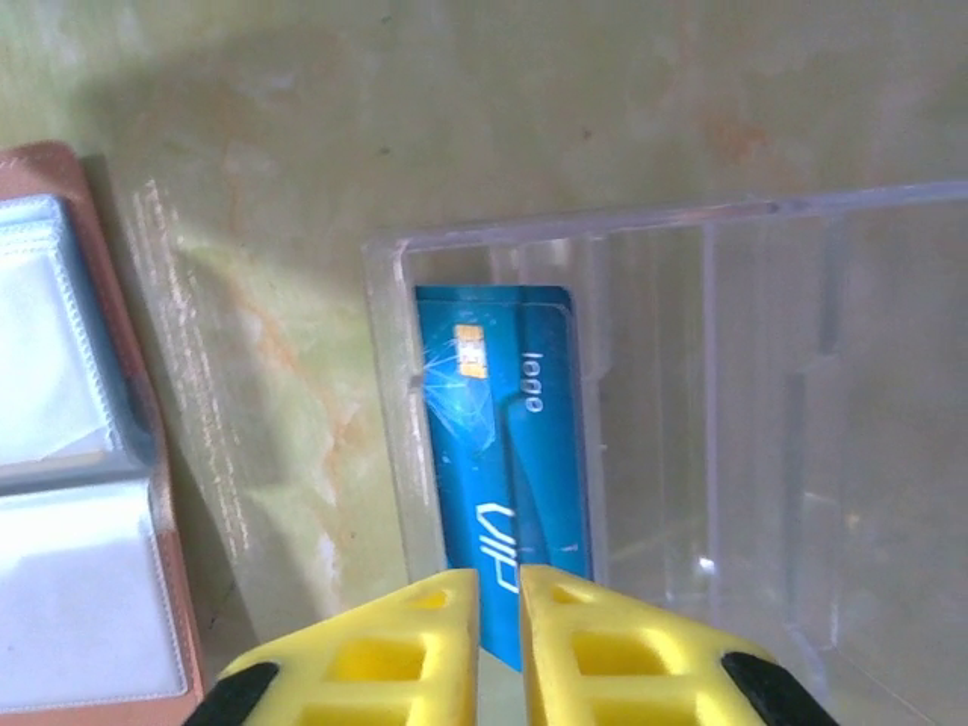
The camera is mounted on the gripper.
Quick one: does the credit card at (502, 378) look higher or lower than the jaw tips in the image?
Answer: higher
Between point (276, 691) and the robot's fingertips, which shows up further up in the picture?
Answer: the robot's fingertips
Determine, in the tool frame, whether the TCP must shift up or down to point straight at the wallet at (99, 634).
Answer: down
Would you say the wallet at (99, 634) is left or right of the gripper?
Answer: left
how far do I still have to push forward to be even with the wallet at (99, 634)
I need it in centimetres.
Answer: 4.2
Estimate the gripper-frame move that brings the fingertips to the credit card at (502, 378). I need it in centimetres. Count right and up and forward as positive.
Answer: [0.1, 2.2, 3.2]
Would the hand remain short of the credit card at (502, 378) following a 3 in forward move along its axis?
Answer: no
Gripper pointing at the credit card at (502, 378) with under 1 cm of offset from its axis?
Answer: no
